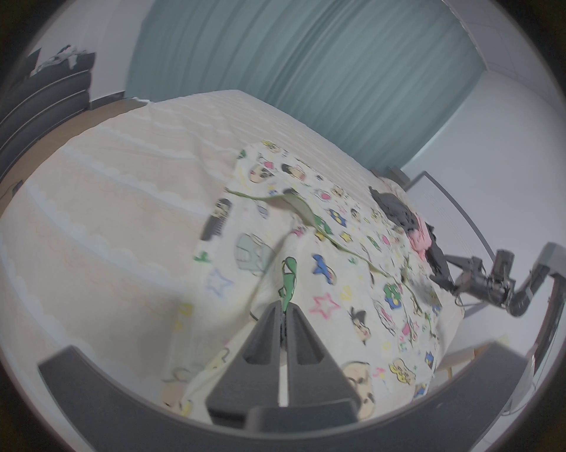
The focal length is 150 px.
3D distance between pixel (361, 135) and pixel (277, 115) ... 111.5 cm
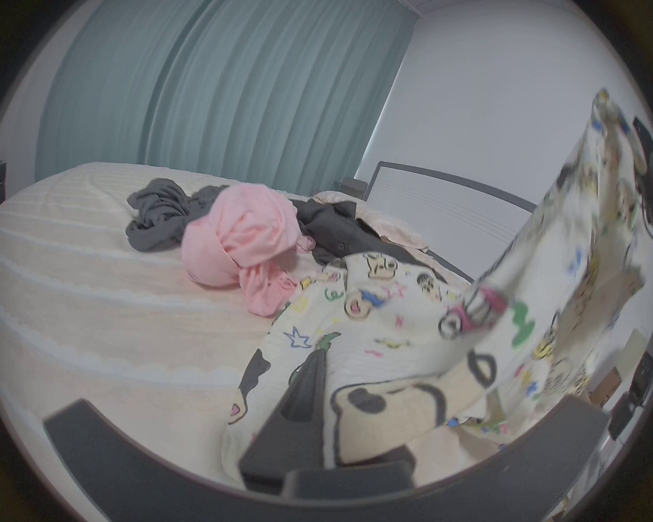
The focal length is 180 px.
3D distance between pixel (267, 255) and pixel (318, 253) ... 17.7 cm
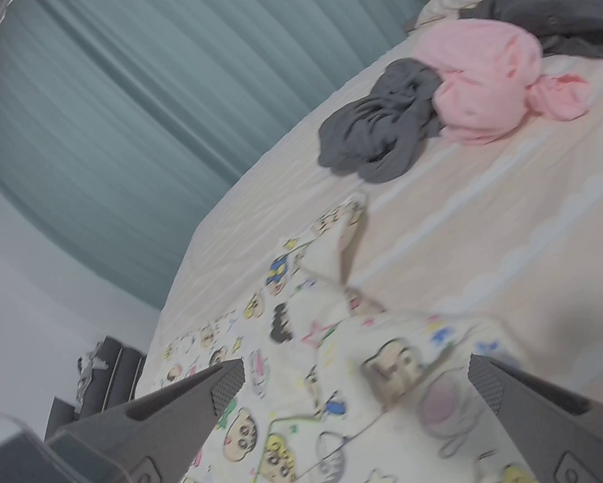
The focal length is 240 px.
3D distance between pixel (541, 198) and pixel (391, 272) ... 13.4 cm
